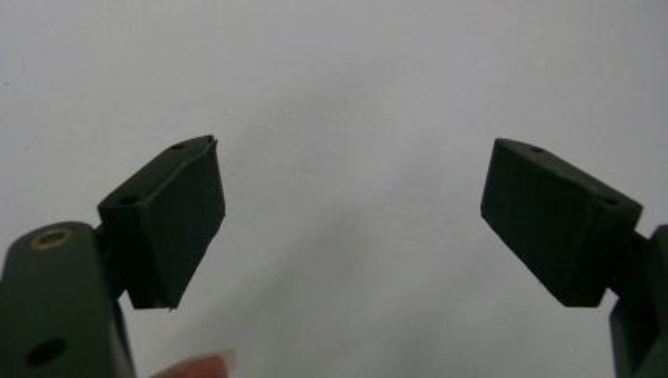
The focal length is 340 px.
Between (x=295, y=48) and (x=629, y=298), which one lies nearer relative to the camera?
(x=629, y=298)

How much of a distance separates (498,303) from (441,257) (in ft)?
0.087

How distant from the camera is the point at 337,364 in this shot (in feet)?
0.416

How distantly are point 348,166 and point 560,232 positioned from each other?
0.095m

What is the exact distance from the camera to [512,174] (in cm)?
9.1

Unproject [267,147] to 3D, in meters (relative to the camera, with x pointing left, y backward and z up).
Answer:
(0.032, -0.165, 0.020)

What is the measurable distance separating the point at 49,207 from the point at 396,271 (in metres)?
0.162

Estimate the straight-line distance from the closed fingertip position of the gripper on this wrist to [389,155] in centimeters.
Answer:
5.6

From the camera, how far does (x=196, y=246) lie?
88 millimetres

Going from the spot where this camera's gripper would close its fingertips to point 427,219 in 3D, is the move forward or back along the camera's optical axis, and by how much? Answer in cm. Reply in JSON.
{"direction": "forward", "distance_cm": 3.8}

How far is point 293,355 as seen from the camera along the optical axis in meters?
0.129

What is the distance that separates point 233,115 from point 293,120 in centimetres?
3.1

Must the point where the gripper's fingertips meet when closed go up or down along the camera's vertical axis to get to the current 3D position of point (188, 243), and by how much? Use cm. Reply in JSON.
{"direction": "down", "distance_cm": 1.8}

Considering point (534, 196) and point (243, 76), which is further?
point (243, 76)

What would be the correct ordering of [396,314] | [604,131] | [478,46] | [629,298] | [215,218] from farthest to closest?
[478,46], [604,131], [396,314], [215,218], [629,298]

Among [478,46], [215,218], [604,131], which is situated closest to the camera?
[215,218]

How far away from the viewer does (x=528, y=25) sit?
18.4cm

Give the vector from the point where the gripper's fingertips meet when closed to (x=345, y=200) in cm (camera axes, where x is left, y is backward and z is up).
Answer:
(0.0, -4.4, -1.0)

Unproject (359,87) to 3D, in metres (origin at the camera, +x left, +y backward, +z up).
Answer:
(-0.013, -0.175, 0.052)

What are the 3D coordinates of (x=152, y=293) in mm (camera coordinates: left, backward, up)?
(40, -75, -23)

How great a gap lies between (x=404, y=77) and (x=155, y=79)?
0.440 ft

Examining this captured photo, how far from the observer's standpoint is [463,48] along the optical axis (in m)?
0.181

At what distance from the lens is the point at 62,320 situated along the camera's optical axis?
0.051 meters

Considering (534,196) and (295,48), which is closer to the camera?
(534,196)

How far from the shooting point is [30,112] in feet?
0.598

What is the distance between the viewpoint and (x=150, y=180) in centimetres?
7.5

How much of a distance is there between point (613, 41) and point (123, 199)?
0.755 feet
